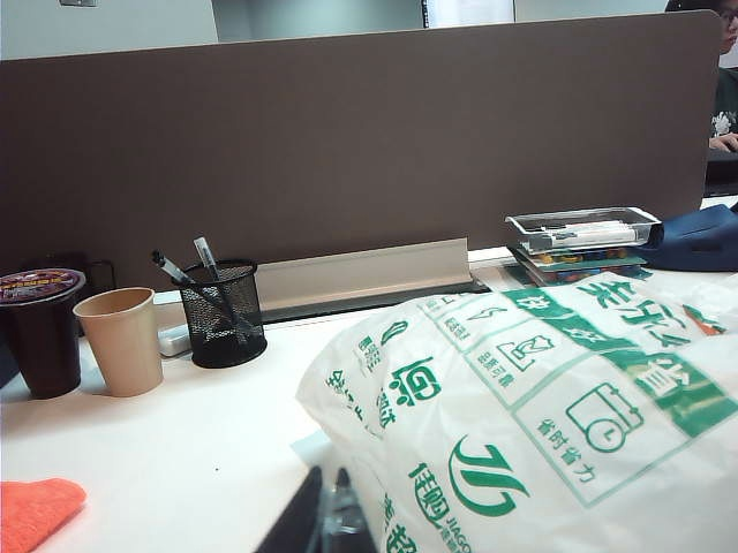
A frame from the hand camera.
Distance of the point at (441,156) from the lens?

76.4 centimeters

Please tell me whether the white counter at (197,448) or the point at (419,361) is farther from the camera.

the white counter at (197,448)

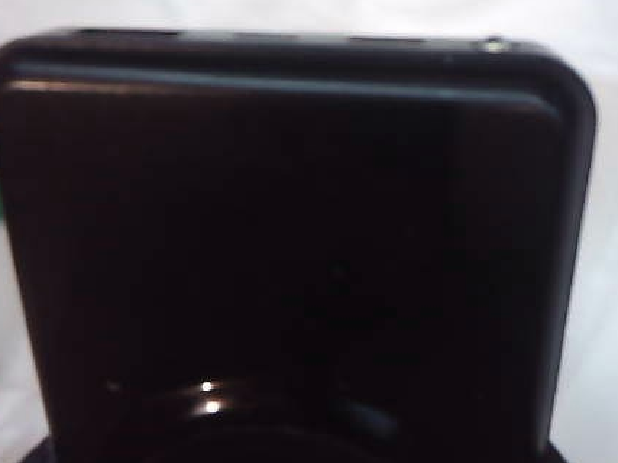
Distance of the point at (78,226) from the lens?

8.2 centimeters

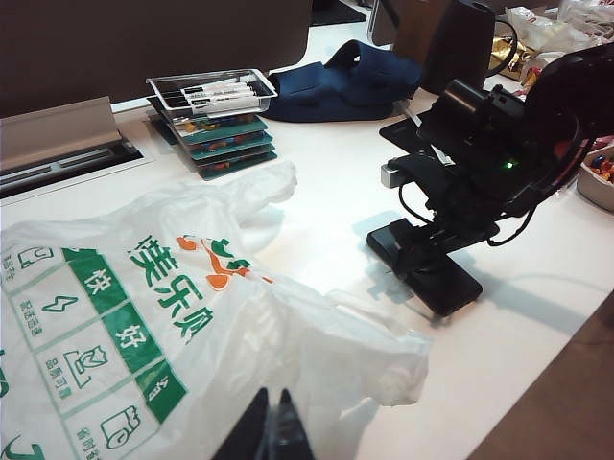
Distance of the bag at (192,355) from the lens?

26.3 centimeters

